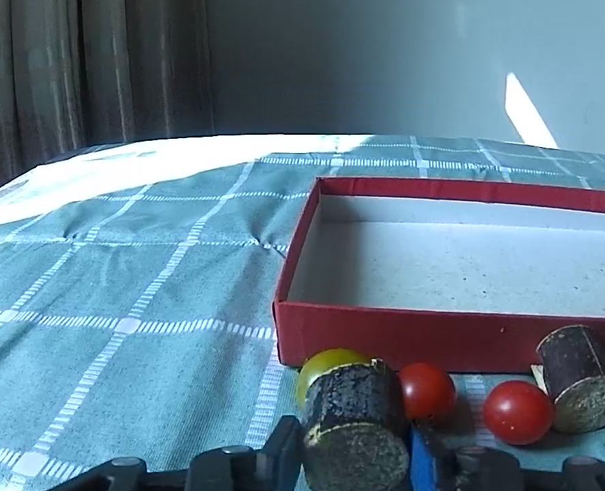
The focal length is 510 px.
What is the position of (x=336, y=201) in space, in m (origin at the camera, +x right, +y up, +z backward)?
(0.025, 0.033, -0.373)

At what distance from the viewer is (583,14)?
904mm

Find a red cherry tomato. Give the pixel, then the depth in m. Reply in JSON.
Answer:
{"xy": [427, 393], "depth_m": 0.177}

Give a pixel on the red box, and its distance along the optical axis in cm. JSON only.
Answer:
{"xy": [507, 340], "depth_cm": 19.7}

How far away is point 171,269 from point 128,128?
805mm

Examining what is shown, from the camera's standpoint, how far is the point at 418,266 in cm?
30.5

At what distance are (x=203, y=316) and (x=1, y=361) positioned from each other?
0.116m

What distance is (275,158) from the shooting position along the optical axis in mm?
537

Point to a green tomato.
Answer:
(327, 368)

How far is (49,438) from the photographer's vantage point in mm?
181

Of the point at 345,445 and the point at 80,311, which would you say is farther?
the point at 80,311

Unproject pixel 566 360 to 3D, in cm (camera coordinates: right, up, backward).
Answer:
(10.3, -4.4, -17.5)

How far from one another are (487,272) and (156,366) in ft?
0.654

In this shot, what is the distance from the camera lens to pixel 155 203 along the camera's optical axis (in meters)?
0.439

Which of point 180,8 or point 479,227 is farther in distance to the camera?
point 180,8

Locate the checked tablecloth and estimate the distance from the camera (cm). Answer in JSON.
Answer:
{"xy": [53, 337], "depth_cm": 25.0}

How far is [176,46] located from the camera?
1221 millimetres

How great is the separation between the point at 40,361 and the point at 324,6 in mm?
1125

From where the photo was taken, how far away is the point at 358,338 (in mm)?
207

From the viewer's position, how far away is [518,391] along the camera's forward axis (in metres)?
0.169

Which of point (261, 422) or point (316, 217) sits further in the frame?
point (316, 217)
